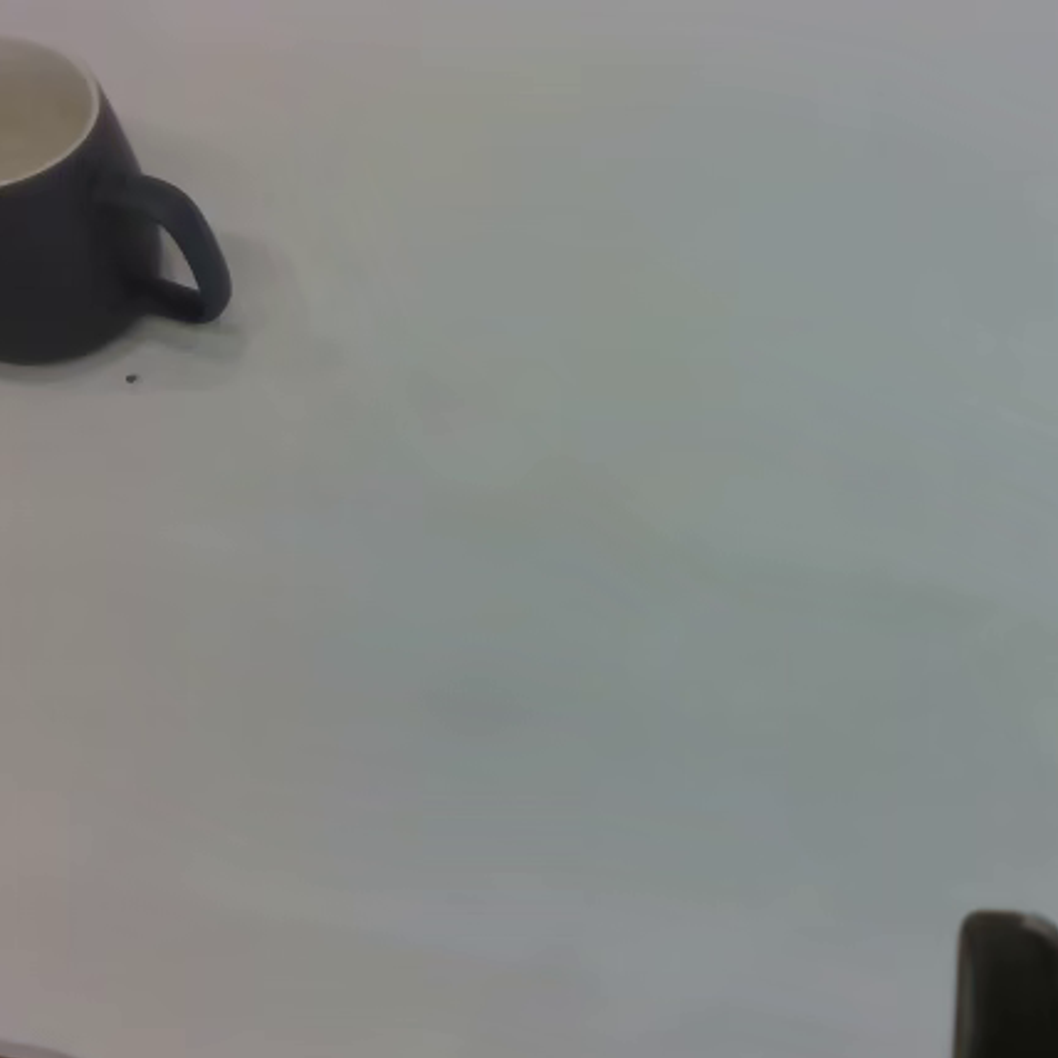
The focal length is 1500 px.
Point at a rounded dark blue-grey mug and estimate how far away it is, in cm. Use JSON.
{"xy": [55, 216], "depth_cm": 51.0}
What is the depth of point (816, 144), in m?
0.671
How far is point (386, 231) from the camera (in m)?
0.619
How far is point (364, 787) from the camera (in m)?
0.496
